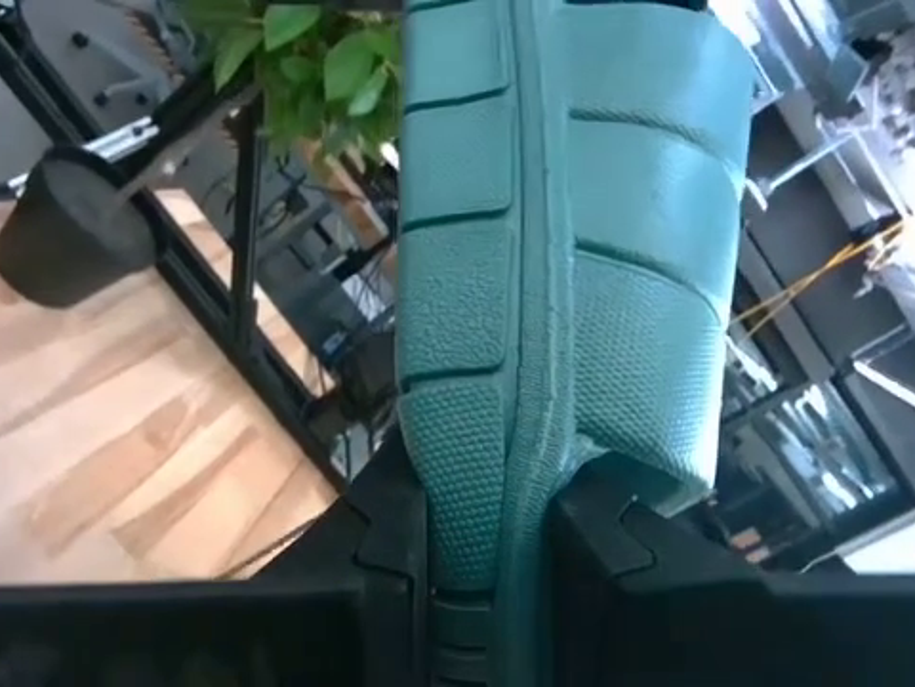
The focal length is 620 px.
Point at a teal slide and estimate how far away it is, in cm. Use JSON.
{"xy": [580, 102], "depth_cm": 10.0}
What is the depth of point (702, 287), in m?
0.099
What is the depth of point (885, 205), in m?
3.968
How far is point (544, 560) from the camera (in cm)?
8.1
